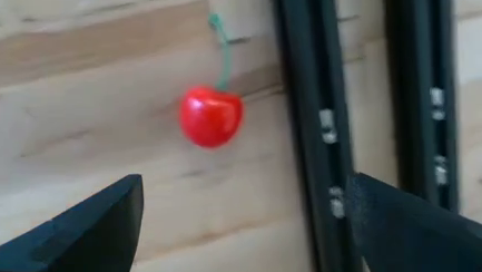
**Could you tell me the width of the red cherry (centimetres)?**
About 2.6 cm

